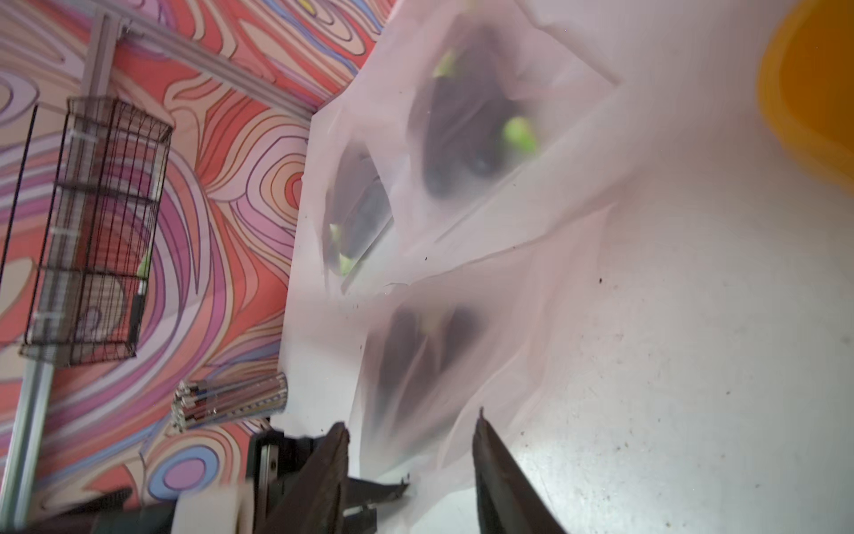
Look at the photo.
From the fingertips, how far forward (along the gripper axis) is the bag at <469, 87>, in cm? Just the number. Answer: 28.9
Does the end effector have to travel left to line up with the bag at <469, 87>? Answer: no
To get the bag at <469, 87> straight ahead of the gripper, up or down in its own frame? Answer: up
